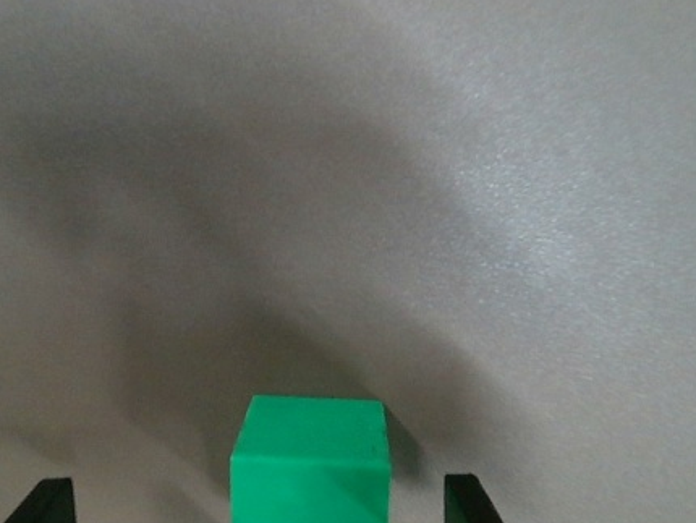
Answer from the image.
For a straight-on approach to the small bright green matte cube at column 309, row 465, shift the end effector 1 centimeter to the right and 2 centimeters up.
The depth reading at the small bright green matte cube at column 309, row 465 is 13 centimeters.
